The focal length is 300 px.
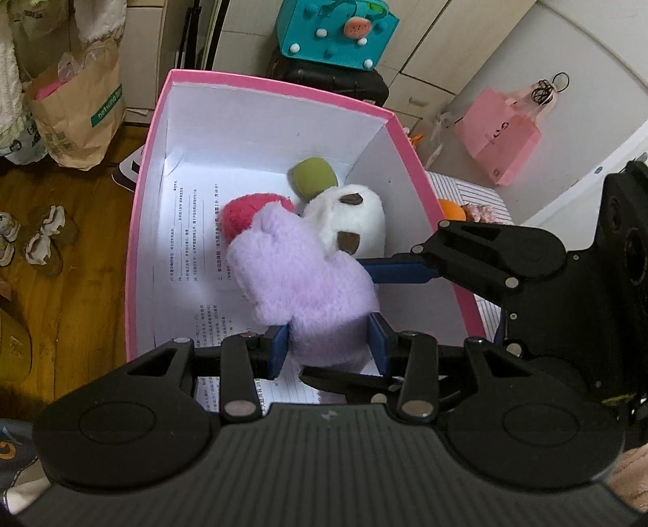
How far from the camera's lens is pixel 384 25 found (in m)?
0.640

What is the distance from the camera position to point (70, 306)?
25.34 inches

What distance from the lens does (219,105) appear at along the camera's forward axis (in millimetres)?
214

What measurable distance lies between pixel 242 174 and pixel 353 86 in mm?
647

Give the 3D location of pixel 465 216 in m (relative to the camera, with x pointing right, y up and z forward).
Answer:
(0.180, 0.044, 0.363)

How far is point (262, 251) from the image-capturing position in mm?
148

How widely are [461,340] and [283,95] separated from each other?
232 millimetres

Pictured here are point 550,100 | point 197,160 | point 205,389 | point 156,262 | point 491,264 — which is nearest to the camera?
point 491,264

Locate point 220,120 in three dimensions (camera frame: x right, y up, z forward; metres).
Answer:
(-0.090, 0.110, 0.229)

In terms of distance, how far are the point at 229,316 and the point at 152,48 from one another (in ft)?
3.398

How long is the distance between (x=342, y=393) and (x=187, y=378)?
0.077 m

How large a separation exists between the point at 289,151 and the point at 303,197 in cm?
4.8

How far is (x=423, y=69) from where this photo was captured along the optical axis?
98.9cm

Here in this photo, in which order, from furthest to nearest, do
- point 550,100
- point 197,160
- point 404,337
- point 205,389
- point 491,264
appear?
1. point 550,100
2. point 197,160
3. point 205,389
4. point 491,264
5. point 404,337

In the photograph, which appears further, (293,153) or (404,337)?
(293,153)

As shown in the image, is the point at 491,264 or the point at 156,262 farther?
the point at 156,262

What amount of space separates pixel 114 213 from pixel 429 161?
1278 mm

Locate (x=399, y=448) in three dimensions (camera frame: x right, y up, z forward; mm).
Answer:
(13, -36, 45)

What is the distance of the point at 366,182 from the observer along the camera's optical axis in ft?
0.979

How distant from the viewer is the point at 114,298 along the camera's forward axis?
0.724m

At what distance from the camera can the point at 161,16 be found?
2.087ft

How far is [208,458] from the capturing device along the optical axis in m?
0.040

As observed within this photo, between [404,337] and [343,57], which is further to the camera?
[343,57]
